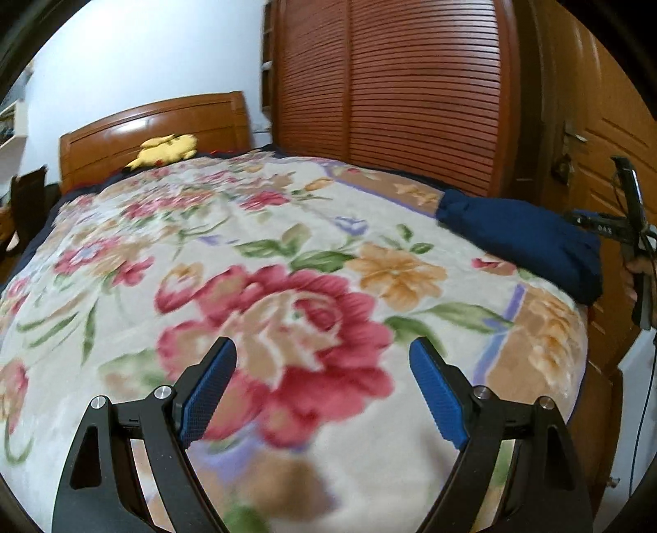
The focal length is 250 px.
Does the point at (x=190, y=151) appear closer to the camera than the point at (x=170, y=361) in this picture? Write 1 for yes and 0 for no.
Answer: 0
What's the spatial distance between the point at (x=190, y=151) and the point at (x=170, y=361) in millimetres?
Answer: 1464 millimeters
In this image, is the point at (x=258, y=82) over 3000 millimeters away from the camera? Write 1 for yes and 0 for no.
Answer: 0
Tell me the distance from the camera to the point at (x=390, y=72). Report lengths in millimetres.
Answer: 673 millimeters
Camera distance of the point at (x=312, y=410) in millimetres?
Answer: 187 millimeters
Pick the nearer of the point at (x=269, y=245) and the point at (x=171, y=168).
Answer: The point at (x=269, y=245)
